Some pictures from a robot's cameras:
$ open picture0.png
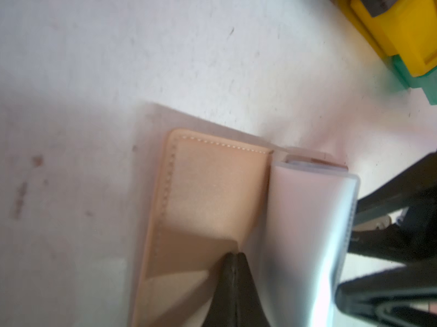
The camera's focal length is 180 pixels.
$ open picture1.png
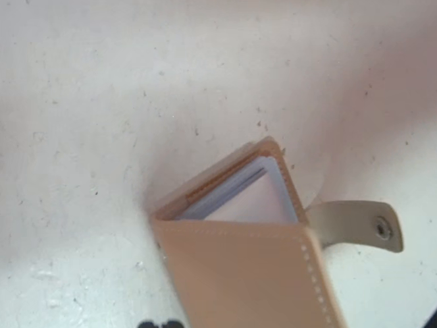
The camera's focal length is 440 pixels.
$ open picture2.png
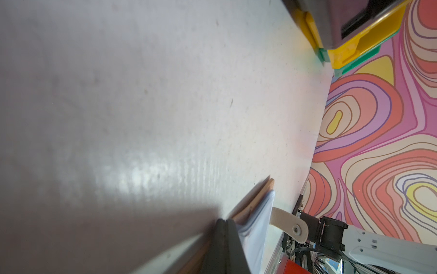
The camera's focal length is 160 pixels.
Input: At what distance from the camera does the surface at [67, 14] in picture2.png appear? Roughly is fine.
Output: roughly 31mm
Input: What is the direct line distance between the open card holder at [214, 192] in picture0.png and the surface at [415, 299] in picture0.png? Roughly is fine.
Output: roughly 86mm
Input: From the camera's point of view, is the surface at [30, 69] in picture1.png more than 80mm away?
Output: yes
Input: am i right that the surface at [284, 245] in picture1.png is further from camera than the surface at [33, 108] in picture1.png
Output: no
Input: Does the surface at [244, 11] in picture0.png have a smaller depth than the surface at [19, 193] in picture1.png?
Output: yes
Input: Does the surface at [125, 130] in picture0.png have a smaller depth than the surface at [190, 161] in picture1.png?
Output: yes
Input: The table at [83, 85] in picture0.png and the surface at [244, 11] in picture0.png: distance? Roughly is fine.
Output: roughly 71mm
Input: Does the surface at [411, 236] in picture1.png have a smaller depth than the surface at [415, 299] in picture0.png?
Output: no
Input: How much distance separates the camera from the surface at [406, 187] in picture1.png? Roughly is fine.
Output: roughly 296mm
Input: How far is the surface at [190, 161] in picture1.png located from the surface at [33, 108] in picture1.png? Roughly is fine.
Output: roughly 74mm
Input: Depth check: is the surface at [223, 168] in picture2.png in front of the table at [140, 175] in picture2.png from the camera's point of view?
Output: no
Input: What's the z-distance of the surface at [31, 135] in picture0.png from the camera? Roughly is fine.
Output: roughly 55mm
